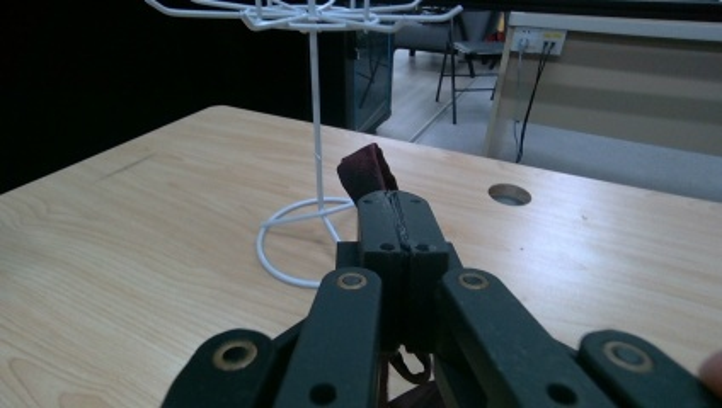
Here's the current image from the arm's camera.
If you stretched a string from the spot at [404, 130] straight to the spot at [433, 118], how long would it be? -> 11 in
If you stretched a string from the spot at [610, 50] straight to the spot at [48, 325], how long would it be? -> 61 in
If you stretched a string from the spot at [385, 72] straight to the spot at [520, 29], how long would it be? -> 38 in
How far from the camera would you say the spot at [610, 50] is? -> 48 in
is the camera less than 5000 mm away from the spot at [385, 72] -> yes
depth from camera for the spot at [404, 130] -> 87 in
